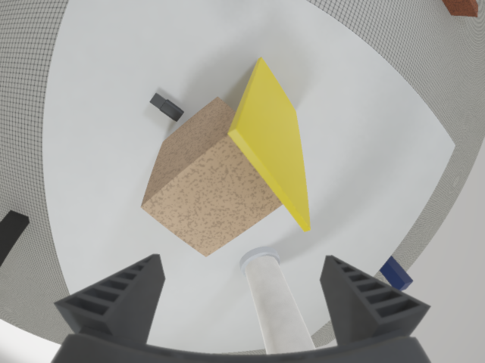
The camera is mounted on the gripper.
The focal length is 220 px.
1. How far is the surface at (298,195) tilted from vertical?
25 deg.
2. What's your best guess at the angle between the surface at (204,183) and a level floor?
0 deg.
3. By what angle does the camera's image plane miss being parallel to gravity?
59 deg.
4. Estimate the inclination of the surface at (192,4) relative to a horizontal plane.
0 deg.
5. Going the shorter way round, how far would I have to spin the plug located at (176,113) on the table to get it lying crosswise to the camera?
42 deg.
